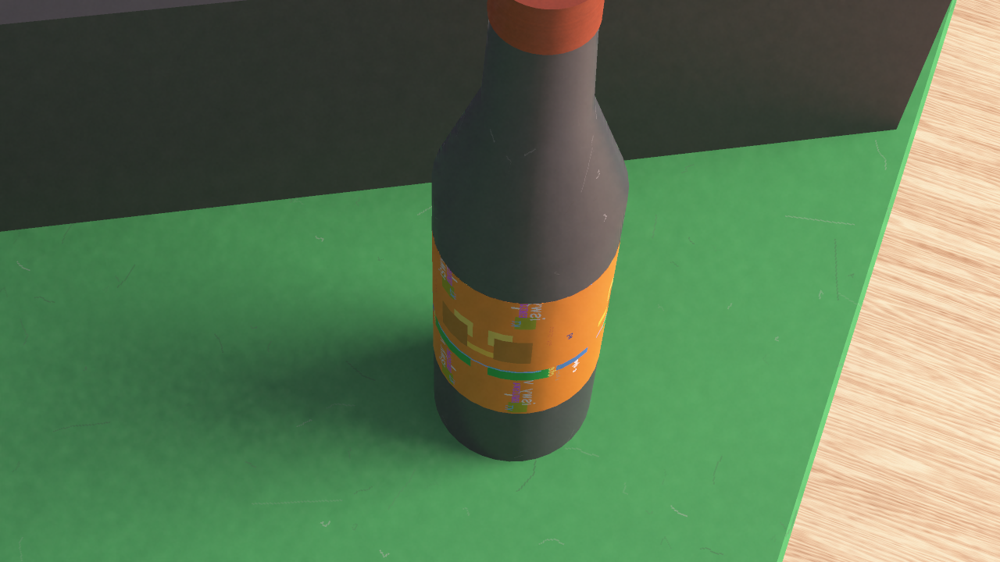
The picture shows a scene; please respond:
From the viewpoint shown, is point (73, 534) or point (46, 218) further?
point (46, 218)

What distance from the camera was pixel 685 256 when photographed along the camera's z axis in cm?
60.1

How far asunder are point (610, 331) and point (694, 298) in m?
0.038

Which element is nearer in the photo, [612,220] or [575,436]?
[612,220]

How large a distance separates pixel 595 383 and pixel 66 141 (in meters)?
0.220

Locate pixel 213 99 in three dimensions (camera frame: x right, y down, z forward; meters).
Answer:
(-0.106, -0.067, 0.548)

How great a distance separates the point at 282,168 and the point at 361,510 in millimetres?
144

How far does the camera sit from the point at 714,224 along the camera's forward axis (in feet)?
2.000

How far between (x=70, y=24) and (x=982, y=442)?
1018 millimetres

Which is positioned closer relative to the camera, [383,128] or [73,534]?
[73,534]

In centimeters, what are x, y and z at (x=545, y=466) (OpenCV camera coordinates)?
(1.7, 6.9, 55.0)

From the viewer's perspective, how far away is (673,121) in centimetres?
60.7

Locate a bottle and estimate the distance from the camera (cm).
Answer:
[526,235], 42.7 cm

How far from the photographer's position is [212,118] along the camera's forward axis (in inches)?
21.95

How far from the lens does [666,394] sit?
1.863 ft

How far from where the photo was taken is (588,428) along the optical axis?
0.559 meters

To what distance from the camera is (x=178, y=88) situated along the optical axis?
0.540 m

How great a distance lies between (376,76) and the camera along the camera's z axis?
1.812 feet
